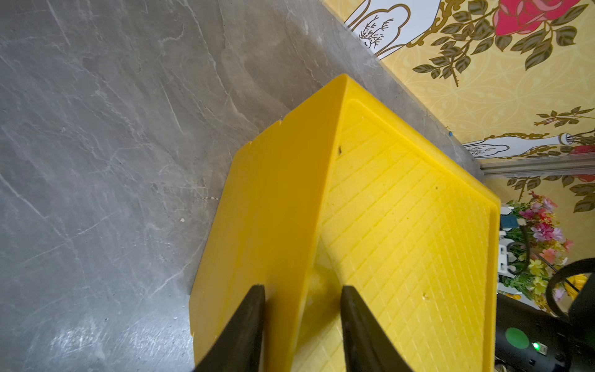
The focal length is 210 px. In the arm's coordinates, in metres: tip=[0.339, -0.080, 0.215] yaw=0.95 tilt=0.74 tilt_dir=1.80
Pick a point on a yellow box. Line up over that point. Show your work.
Yellow box: pixel (348, 204)
Going straight down, the gripper lands at: (299, 298)
Gap right in the image ≈ 0.022 m
Gap up in the image ≈ 0.039 m
Image right, in the arm's axes = (cos(yaw), sin(yaw)) = (cos(0.95), sin(0.95)) = (0.582, 0.813)
Image up, in the arm's axes = (-sin(yaw), cos(yaw)) = (-0.813, 0.582)
Move = gap right × image right + gap up × image up = 0.022 × (0.582, 0.813) + 0.039 × (-0.813, 0.582) = (-0.019, 0.041) m
New position = tip + move = (0.339, -0.080) + (-0.019, 0.041) = (0.320, -0.039) m
Length of the move = √((-0.019)² + 0.041²) = 0.045 m
Lined up to begin with (within 0.02 m)? 0.045 ≥ 0.02, so no
